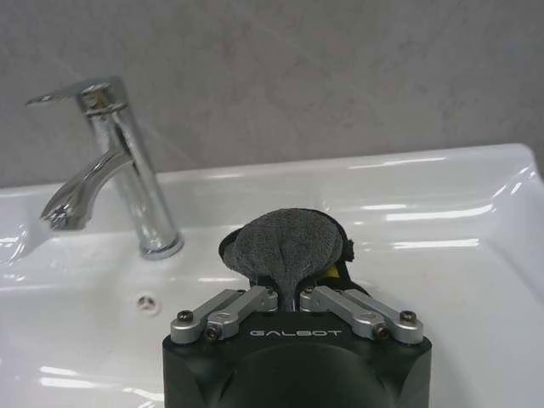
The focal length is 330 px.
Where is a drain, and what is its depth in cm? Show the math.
Pixel: (148, 303)
Edges: (136, 304), (160, 304)
Span in pixels = 160 - 136 = 24 px
Physical span: about 2.6 cm
Depth = focal length * physical span / span in pixels = 330 * 2.6 / 24 = 35.8 cm
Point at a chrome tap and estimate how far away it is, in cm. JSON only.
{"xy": [103, 101], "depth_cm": 28.1}
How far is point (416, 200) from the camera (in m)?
0.35
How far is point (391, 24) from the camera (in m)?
0.31
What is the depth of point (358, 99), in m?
0.35
